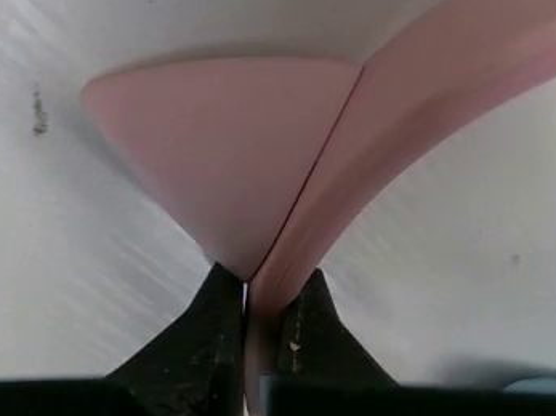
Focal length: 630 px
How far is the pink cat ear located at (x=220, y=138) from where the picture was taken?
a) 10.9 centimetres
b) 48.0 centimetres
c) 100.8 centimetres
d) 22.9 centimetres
a) 10.9 centimetres
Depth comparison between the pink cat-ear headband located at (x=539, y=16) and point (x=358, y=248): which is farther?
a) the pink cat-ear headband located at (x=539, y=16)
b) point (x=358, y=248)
b) point (x=358, y=248)
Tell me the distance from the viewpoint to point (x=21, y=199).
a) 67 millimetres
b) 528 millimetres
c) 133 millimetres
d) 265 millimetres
c) 133 millimetres
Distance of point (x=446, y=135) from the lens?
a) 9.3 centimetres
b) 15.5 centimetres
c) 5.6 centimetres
a) 9.3 centimetres
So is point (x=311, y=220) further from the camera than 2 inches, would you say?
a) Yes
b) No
a) Yes
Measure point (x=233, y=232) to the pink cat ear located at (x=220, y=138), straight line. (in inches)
0.7 inches.
